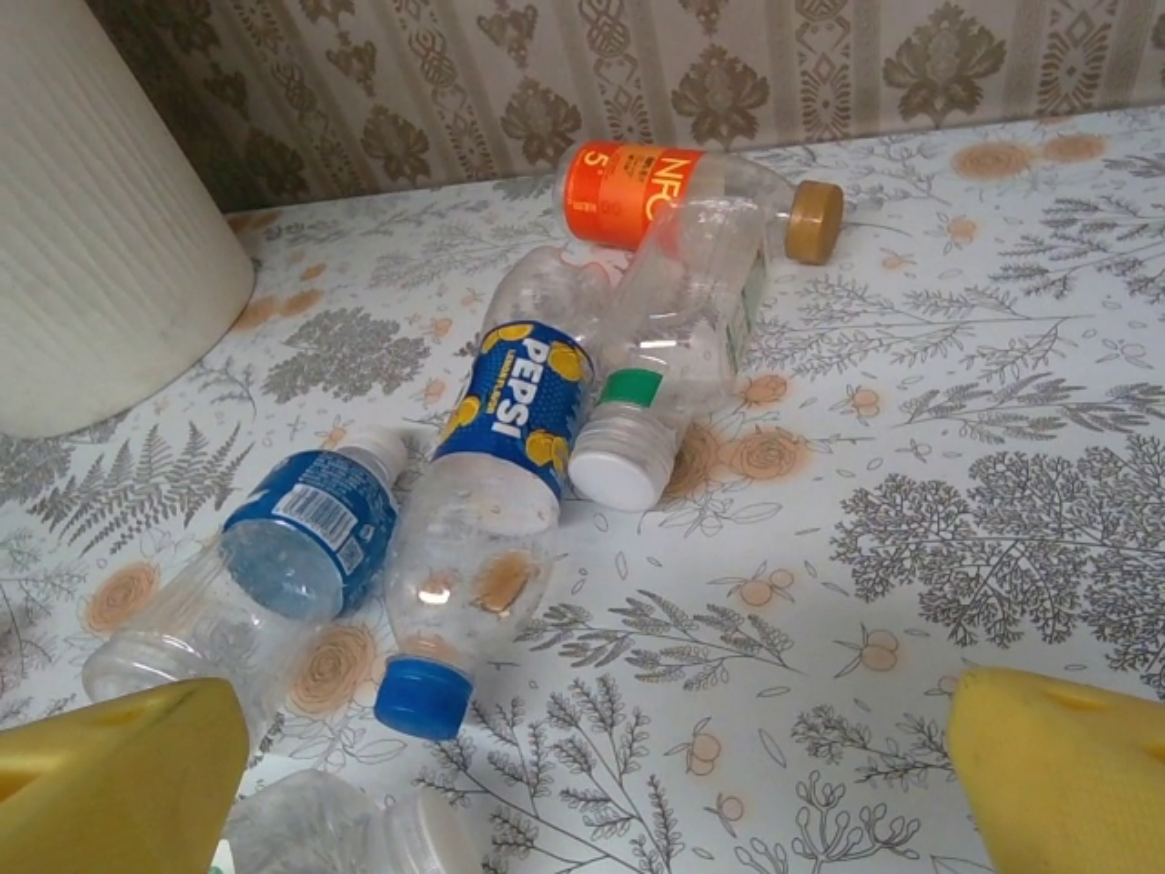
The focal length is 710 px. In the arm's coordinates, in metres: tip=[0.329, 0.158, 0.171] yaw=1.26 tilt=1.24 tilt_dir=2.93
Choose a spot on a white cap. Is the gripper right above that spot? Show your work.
White cap: pixel (619, 477)
Spot straight below the gripper: below the picture
Error right in the picture ≈ -0.021 m
Error up in the picture ≈ 0.146 m
Picture right, in the arm's axes = (cos(yaw), sin(yaw)) = (cos(1.26), sin(1.26)) = (0.306, 0.952)
Picture up, in the arm's axes = (-sin(yaw), cos(yaw)) = (-0.952, 0.306)
Move = error right × picture right + error up × picture up = -0.021 × (0.306, 0.952) + 0.146 × (-0.952, 0.306) = (-0.145, 0.025) m
Target = tip + move = (0.329, 0.158) + (-0.145, 0.025) = (0.184, 0.183) m
Length of the move = √((-0.145)² + 0.025²) = 0.147 m
Lined up (within 0.02 m)? 0.147 ≥ 0.02, so no
